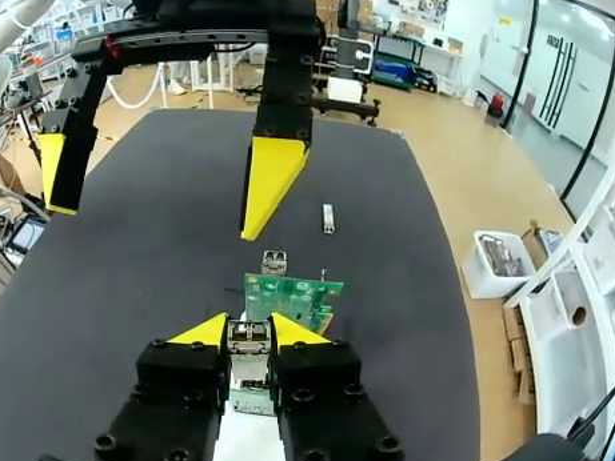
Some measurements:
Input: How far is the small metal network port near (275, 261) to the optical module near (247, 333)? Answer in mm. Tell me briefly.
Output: Just about 75 millimetres.
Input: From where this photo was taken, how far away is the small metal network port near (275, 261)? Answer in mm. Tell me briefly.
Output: 176 millimetres or so.
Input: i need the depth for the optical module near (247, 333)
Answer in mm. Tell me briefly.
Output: The camera is 104 millimetres from the optical module near (247, 333).
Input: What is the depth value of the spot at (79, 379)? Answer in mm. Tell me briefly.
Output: It's roughly 204 millimetres from the lens.
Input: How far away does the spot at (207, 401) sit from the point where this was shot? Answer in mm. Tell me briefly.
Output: About 62 millimetres from the camera.
